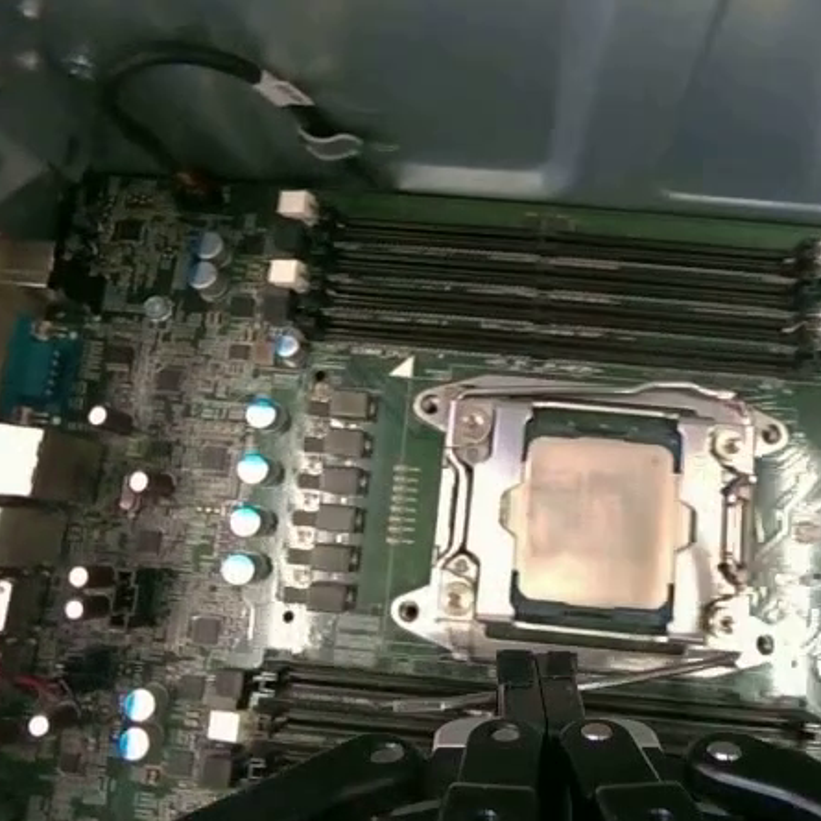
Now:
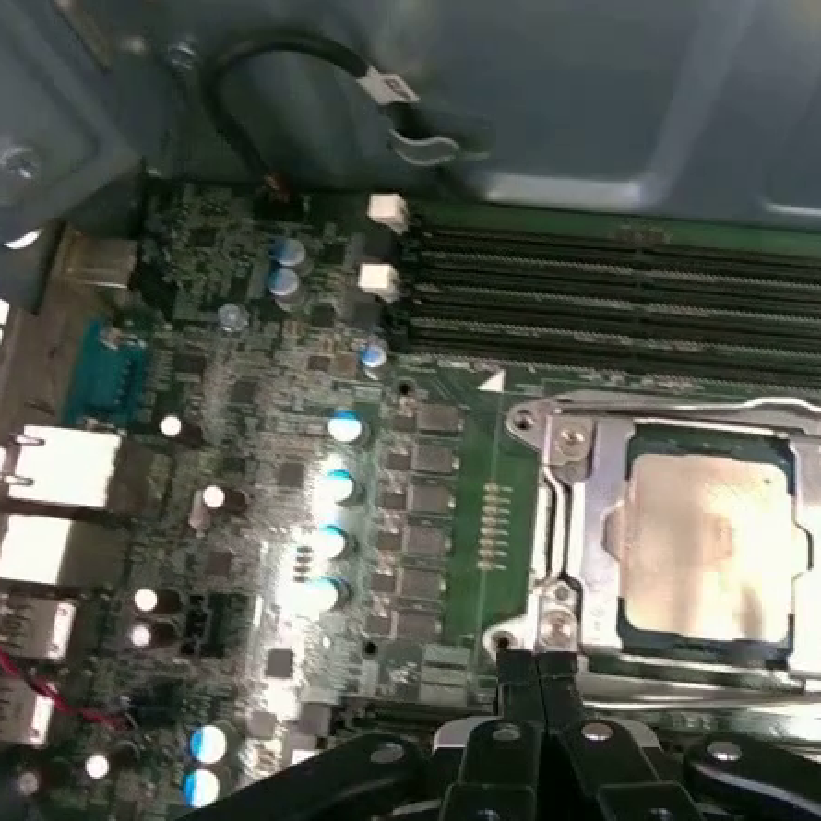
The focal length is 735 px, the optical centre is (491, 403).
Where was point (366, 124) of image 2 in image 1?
[272, 122]
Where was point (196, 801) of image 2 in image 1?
[129, 755]
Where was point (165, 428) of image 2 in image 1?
[92, 418]
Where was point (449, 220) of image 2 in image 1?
[362, 211]
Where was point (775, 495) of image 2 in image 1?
[662, 474]
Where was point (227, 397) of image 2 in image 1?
[154, 385]
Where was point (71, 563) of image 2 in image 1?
[5, 546]
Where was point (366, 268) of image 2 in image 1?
[275, 263]
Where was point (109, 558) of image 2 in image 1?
[49, 538]
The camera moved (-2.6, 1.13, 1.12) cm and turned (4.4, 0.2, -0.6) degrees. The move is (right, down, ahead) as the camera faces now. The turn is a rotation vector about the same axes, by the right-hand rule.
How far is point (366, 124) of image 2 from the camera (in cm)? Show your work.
Match in image 1: (272, 122)
Lens distortion: small
Corrected for the turn = (272, 122) rotated by (-4.4, -0.2, 0.6) degrees = (277, 183)
Shift in x = 277 - 366 = -89 px
Pixels from centre = 277 - 491 = -214 px
Depth = (focal length × move right - pixels from centre × move ahead) / shift = (735 × (-2.6) - (-214) × 1.12) / (-89) = (-1911 - (-239.68)) / (-89) = -1671.32 / (-89) = 18.8 cm
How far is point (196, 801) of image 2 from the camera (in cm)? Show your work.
Match in image 1: (129, 755)
Lens distortion: small
Corrected for the turn = (129, 755) rotated by (-4.4, -0.2, 0.6) degrees = (107, 824)
Shift in x = 107 - 196 = -89 px
Pixels from centre = 107 - 491 = -384 px
Depth = (focal length × move right - pixels from centre × move ahead) / shift = (735 × (-2.6) - (-384) × 1.12) / (-89) = (-1911 - (-430.08)) / (-89) = -1480.92 / (-89) = 16.6 cm
